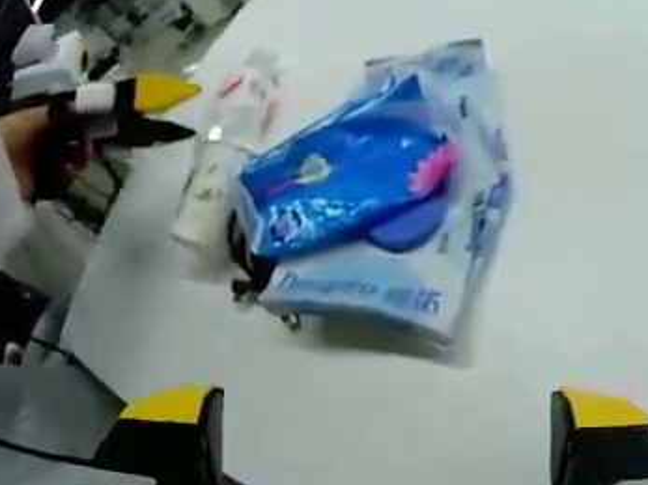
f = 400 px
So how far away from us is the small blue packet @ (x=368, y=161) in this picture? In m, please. It's roughly 0.239 m from the lens.
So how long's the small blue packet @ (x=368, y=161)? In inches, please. About 5.2 in.
